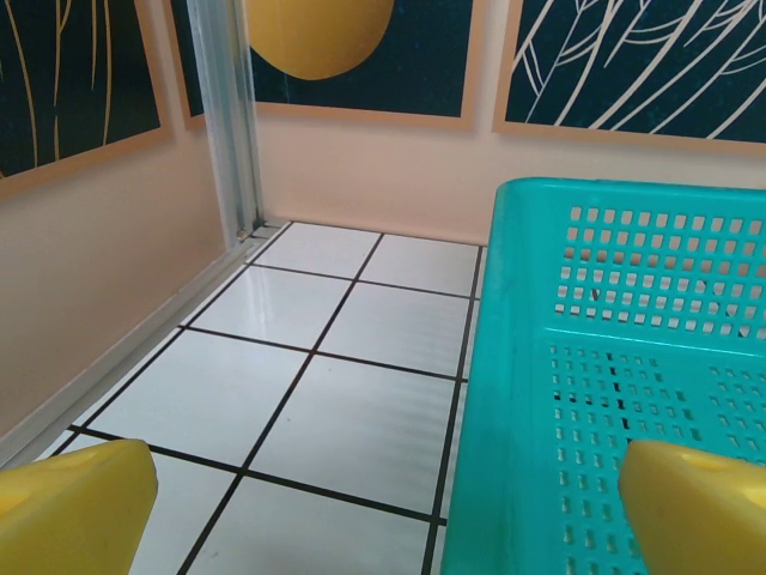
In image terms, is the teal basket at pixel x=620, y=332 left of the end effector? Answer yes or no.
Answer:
No.
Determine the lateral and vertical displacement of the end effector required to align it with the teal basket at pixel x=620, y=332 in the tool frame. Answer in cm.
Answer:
Right 16.8 centimetres / down 10.4 centimetres.
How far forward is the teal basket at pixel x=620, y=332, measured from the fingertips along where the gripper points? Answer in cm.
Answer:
21.9 centimetres.
